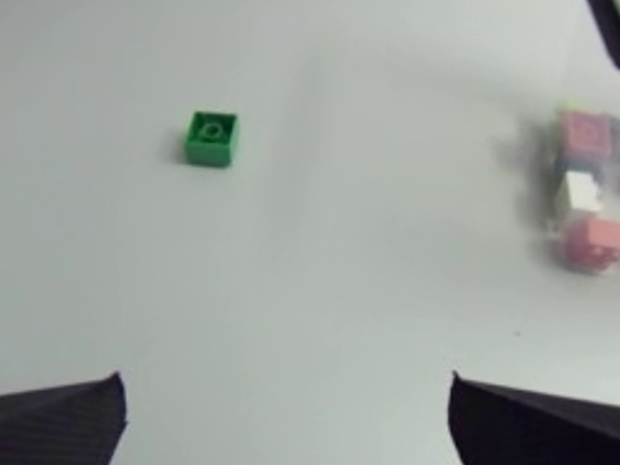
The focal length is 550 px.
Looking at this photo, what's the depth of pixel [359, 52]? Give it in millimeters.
456mm or so.
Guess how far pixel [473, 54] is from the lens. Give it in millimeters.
Roughly 467mm.
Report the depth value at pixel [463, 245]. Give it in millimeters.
I'd say 352mm.
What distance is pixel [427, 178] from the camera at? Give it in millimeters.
Approximately 382mm.
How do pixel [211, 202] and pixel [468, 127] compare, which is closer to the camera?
Pixel [211, 202] is closer to the camera.
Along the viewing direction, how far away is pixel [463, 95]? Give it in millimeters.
Close to 434mm.
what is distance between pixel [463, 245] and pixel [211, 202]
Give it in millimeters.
Roughly 169mm in a straight line.
